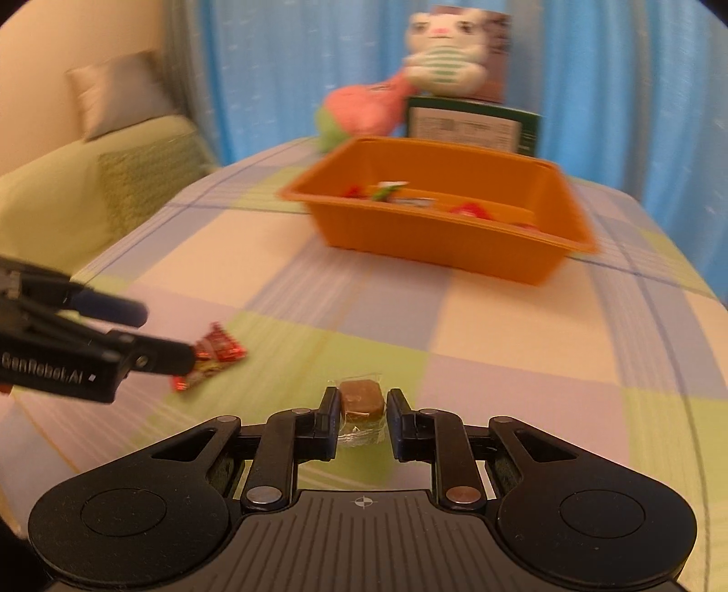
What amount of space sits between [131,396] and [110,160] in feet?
3.775

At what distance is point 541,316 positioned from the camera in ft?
0.812

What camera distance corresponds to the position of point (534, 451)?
0.244 feet

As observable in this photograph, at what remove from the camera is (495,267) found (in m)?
0.275

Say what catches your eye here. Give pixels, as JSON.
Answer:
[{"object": "brown clear-wrapped candy", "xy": [361, 400]}]

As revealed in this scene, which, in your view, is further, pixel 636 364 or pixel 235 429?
pixel 636 364

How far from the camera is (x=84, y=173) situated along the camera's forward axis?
82.3 centimetres

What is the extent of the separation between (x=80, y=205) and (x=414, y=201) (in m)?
1.207

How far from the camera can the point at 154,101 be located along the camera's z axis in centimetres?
102.4

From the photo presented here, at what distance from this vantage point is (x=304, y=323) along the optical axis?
0.809 ft

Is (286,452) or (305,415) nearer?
(286,452)

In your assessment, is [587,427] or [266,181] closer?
[587,427]

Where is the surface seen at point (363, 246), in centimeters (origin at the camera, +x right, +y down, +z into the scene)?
(0.1, -6.3, 31.1)

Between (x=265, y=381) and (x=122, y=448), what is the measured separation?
10.6 centimetres

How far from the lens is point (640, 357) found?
0.679 ft

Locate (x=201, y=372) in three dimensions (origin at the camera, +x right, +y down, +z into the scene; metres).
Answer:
(-0.103, 0.037, 0.198)

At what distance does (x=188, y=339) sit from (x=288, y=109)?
3.510 feet

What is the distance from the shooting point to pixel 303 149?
2.096 ft
